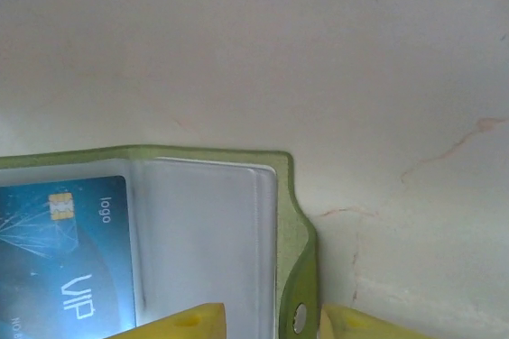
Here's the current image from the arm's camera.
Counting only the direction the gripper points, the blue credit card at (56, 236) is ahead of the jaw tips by 5.7cm.
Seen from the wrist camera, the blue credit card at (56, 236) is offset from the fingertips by 9.3cm to the left.
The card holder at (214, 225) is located 7.6cm from the end effector's fingertips.
